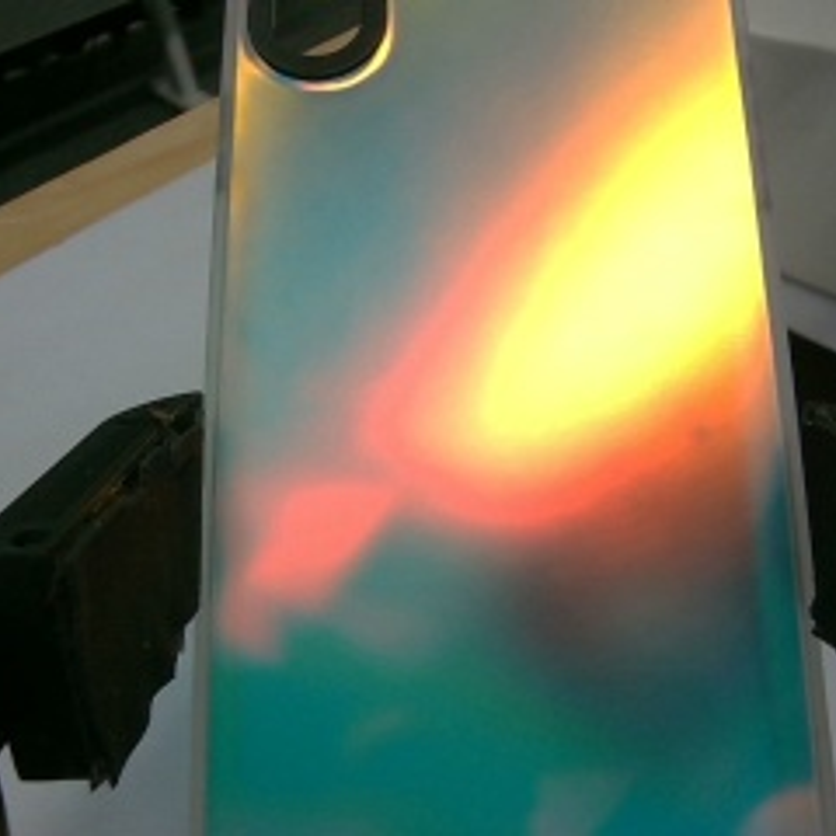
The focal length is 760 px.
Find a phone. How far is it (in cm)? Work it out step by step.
Pixel: (503, 663)
Edge pixels: (210, 418), (785, 418)
Size in pixels = 785 - 210 = 575 px
Actual size ≈ 6.5 cm
Distance = focal length · actual size / size in pixels = 760 · 6.5 / 575 = 8.6 cm
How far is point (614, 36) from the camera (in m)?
0.090
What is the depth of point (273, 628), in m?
0.082
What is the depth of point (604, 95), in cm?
9.0
